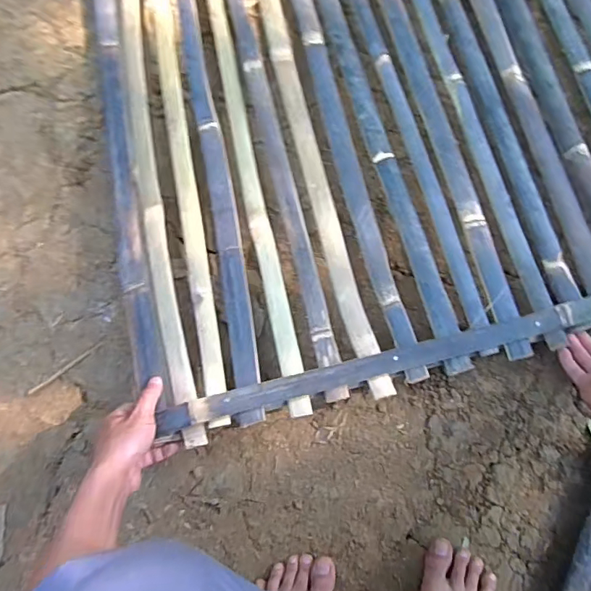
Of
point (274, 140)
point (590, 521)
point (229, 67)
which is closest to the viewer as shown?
point (590, 521)

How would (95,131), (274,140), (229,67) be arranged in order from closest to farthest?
(274,140) < (229,67) < (95,131)

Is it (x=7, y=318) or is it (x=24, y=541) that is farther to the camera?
(x=7, y=318)

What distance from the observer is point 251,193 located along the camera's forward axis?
2.334ft

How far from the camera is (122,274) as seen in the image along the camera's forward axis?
70.6 cm

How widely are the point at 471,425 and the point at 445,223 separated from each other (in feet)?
0.934

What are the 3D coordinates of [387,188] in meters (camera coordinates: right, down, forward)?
(0.144, -0.157, 0.674)

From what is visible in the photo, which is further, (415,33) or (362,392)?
(415,33)

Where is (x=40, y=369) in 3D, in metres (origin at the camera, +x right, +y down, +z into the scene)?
(-0.382, 0.120, 0.784)

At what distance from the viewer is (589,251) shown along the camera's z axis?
588 mm

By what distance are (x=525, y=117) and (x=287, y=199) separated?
0.392 m

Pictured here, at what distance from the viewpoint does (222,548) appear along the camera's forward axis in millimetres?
638

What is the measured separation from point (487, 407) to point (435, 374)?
0.084 meters

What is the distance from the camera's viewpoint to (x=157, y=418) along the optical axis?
607 millimetres

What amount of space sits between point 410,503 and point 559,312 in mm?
331

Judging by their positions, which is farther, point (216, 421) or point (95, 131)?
point (95, 131)

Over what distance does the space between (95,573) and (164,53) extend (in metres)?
0.794

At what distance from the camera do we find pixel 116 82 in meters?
0.835

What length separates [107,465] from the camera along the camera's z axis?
1.725 ft

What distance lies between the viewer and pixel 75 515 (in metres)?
0.486

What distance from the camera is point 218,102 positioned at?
778 millimetres

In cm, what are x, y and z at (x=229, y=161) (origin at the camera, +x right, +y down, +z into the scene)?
(-8.9, -20.0, 73.4)

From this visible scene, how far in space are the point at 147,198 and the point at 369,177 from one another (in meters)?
0.338
